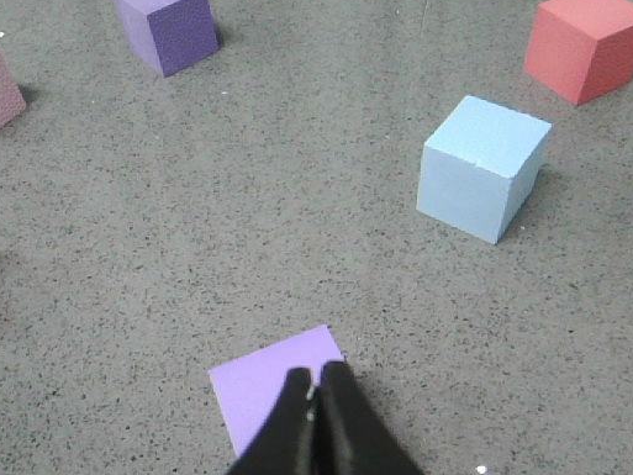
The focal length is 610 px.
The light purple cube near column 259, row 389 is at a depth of 0.28 m.
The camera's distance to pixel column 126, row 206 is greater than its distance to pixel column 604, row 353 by 0.10 m.
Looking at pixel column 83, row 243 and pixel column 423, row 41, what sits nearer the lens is pixel column 83, row 243.
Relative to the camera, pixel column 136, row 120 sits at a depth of 0.51 m.
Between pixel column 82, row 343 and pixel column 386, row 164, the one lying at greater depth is pixel column 386, row 164.
